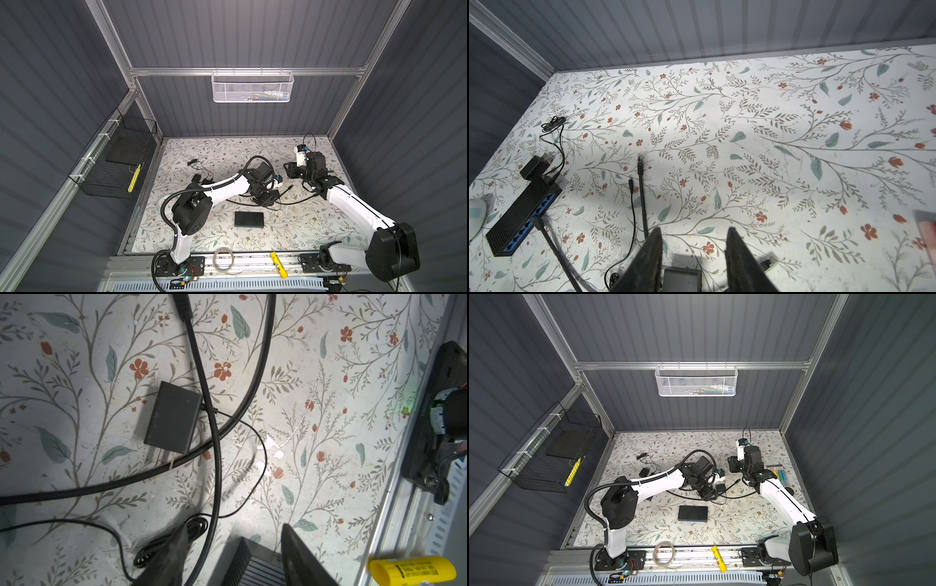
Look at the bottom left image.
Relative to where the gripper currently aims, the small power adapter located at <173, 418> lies 0.047 metres left and 0.044 metres up.
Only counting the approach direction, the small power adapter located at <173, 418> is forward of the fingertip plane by 0.063 metres.
